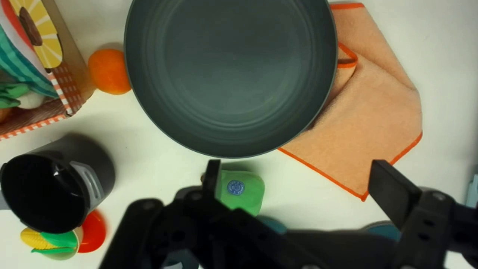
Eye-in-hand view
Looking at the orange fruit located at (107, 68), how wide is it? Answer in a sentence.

That'd be about 4.1 centimeters.

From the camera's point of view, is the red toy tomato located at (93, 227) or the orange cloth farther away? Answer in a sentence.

The red toy tomato is more distant.

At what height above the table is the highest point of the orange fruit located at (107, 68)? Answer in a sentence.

It reaches 4.0 centimeters.

